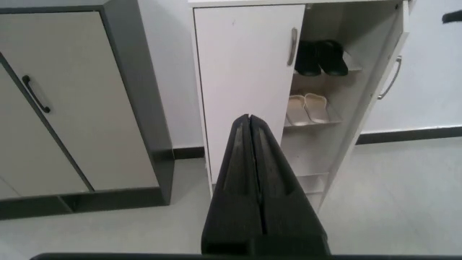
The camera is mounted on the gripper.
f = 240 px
The true width of the white slipper seen at (315, 100) is 2.8 in.
Relative to the camera, the white slipper seen at (315, 100) sits at a depth of 34.2 in.
Seen from the camera, the door handle seen at (294, 29) lies at a depth of 21.0 in.
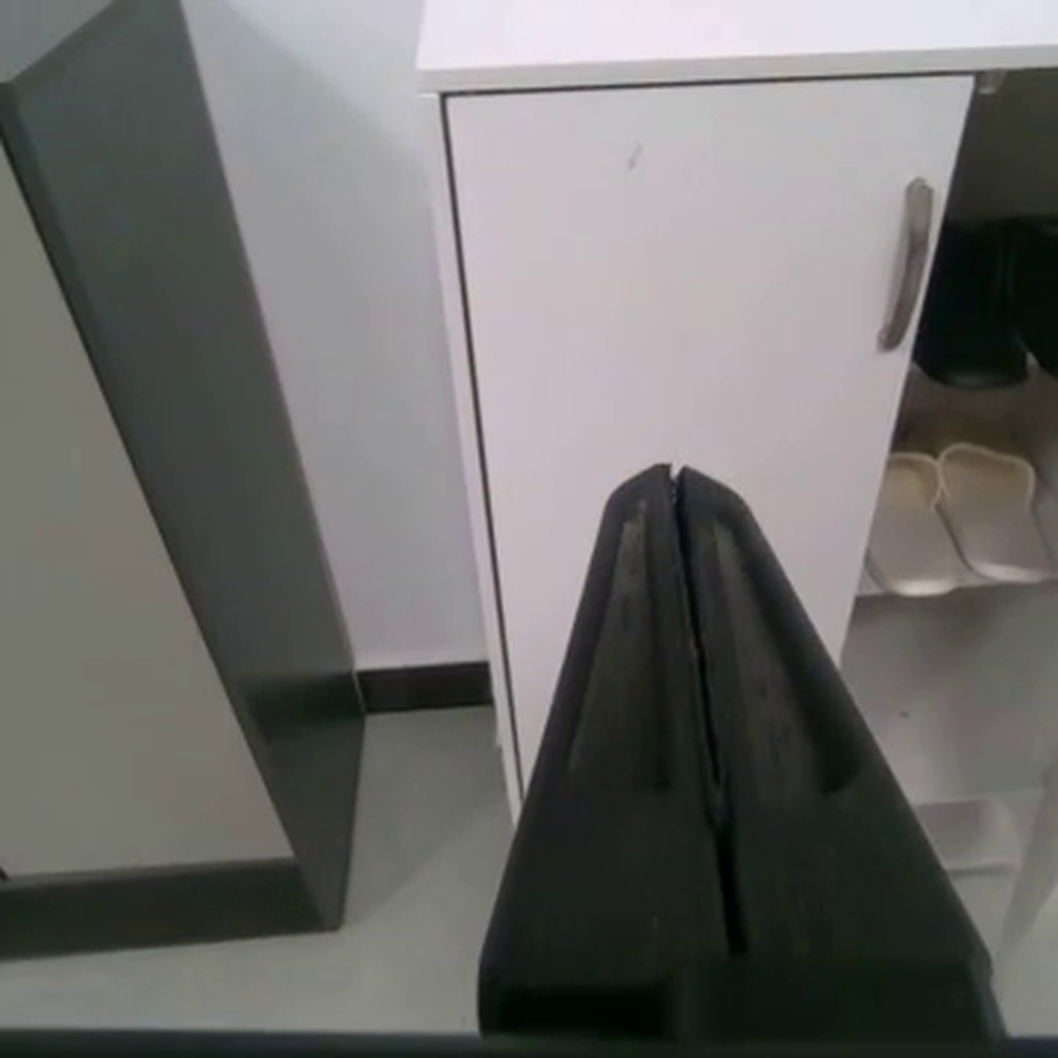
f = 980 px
Relative to the camera, the white slipper seen at (988, 480) sits at a depth of 31.4 in.
Seen from the camera, the black baseboard seen at (433, 686) lies at a depth of 41.9 in.
